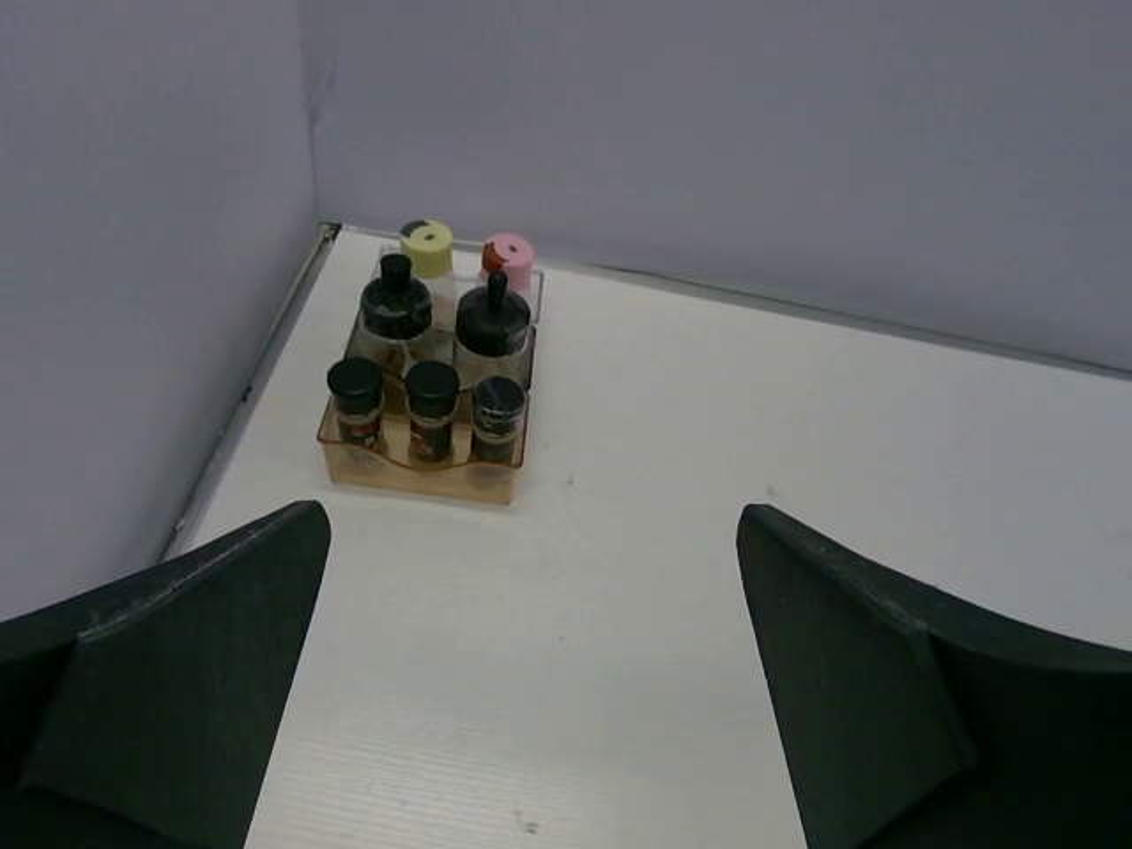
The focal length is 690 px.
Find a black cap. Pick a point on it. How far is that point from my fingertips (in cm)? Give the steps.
Where the fingertips would meet: pixel (533, 514), depth ≈ 14.9 cm
Black cap: pixel (492, 317), depth ≈ 56.3 cm
Forward = object depth - fingertip depth = 56.3 - 14.9 = 41.4 cm
Right of the fingertips ≈ -4.8 cm
Down from the fingertips ≈ -11.3 cm
Total distance = √(forward² + right² + down²) = √(41.4² + (-4.8)² + (-11.3)²) = 43.2 cm
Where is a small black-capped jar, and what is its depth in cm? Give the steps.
Location: (430, 381)
Edge pixels: (409, 413), (455, 413)
Size in pixels = 455 - 409 = 46 px
Real size ≈ 3.5 cm
Depth = focal length · real size / size in pixels = 690 · 3.5 / 46 = 52.5 cm
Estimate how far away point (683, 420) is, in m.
0.678
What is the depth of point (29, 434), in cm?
38.9
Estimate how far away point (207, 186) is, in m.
0.534
